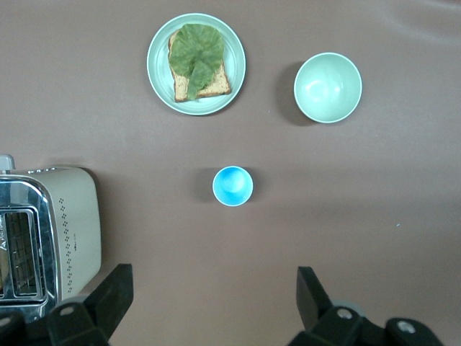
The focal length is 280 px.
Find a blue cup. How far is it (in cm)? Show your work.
Pixel: (233, 183)
Endpoints: (212, 186), (253, 186)
Size in the image = 253 - 212 = 41 px
Actual size ≈ 8.3 cm
Depth = focal length * actual size / size in the image = 280 * 8.3 / 41 = 56.7 cm
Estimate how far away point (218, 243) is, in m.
0.630
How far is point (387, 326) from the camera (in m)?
0.098
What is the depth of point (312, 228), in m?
0.632
